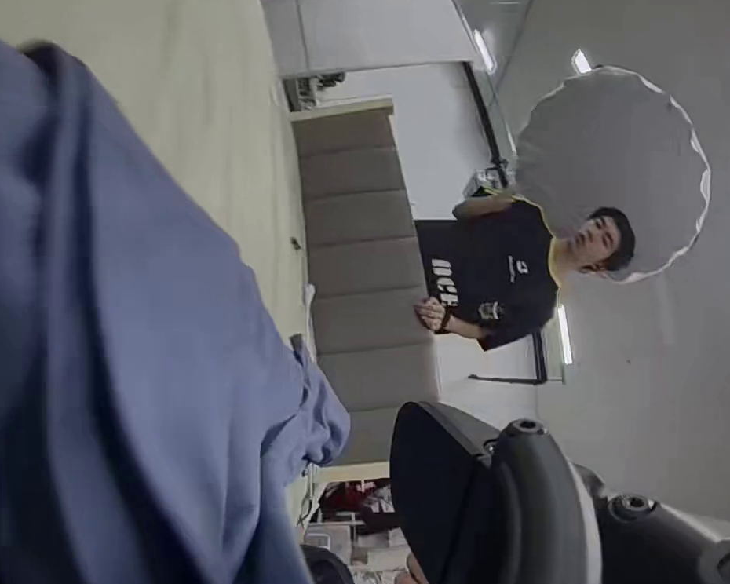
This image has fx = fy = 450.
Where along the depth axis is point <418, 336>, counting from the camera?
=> 51.0in
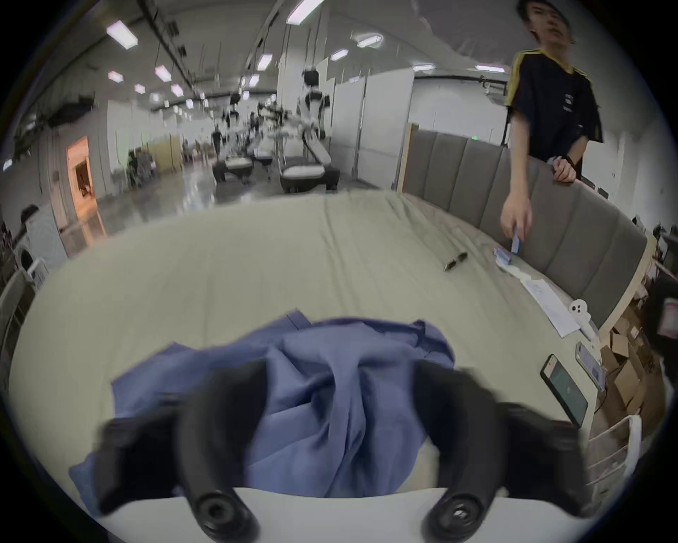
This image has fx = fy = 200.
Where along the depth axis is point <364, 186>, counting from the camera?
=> 115.5in
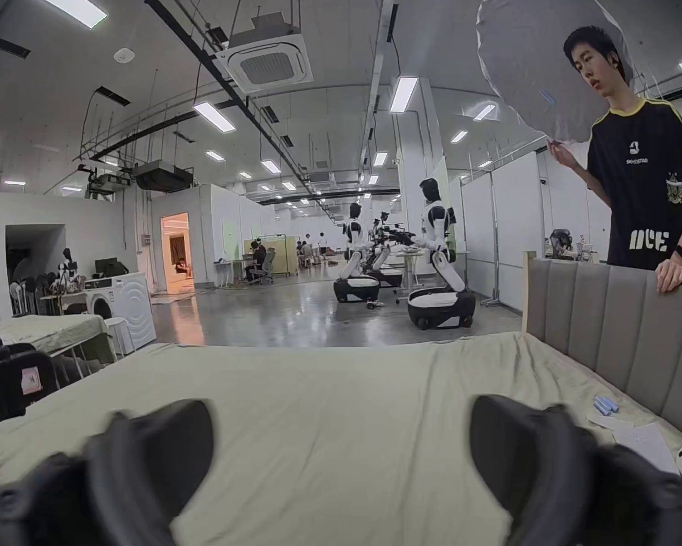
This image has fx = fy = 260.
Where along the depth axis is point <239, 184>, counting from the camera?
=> 320.2in
